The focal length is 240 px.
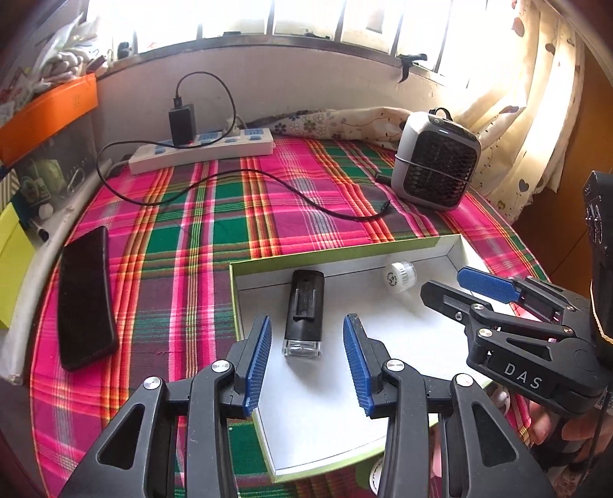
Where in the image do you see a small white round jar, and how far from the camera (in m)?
[399,276], 0.188 m

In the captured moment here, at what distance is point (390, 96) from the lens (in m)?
0.427

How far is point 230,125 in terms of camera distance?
1.145ft

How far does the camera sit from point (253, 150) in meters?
0.346

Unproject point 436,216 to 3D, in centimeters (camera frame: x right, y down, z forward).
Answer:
(18.8, -6.4, 30.2)

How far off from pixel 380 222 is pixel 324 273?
11.4 cm

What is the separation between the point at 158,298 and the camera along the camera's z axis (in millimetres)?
174

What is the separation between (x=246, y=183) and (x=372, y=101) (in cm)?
37.3

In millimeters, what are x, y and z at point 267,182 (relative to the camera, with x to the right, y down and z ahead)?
(-51, -103, 300)

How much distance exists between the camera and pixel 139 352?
0.140 m

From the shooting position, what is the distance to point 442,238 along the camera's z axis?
21.9 centimetres

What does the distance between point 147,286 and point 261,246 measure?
0.117 meters

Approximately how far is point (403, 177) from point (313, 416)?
0.955 feet

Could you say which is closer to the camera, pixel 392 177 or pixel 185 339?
pixel 185 339

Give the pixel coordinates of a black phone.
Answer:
(86, 293)

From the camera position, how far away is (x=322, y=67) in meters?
0.362

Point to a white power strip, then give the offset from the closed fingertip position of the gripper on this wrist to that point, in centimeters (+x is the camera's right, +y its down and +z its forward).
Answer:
(201,151), offset (-16.6, -20.8, 19.0)

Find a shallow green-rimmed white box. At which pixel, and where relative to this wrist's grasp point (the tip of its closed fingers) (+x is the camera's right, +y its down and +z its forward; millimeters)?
(347, 257), offset (34, -38, 65)

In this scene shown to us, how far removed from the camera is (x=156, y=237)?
216 mm

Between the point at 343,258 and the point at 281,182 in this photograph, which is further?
the point at 281,182

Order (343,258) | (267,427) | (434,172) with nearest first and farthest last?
(267,427) → (343,258) → (434,172)
